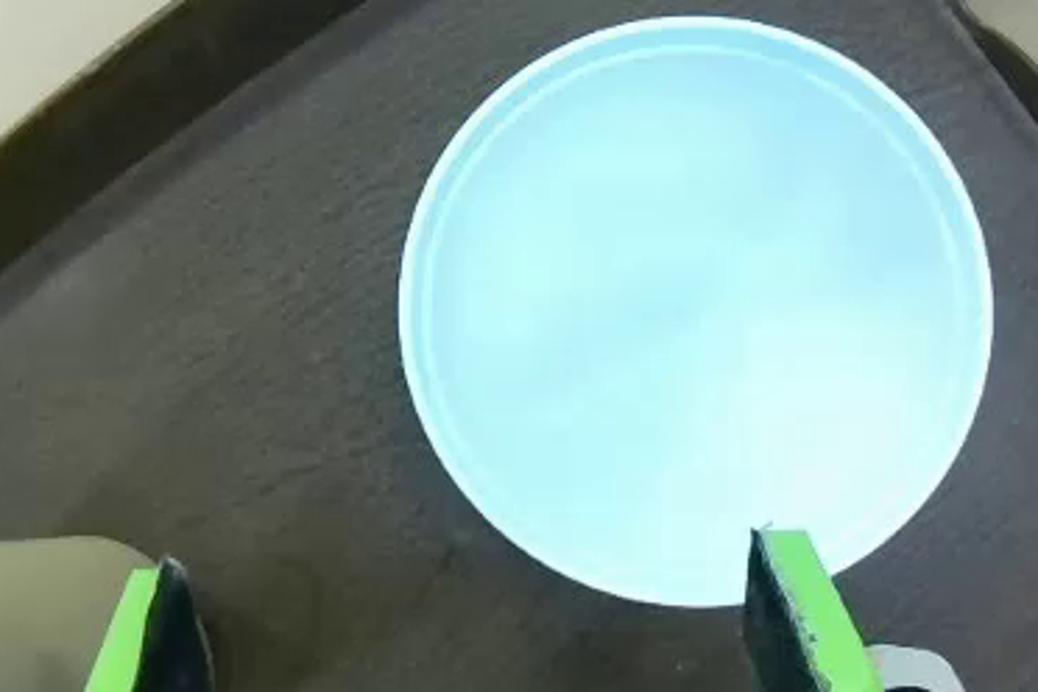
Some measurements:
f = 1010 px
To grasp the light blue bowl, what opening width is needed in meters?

Around 0.113 meters.

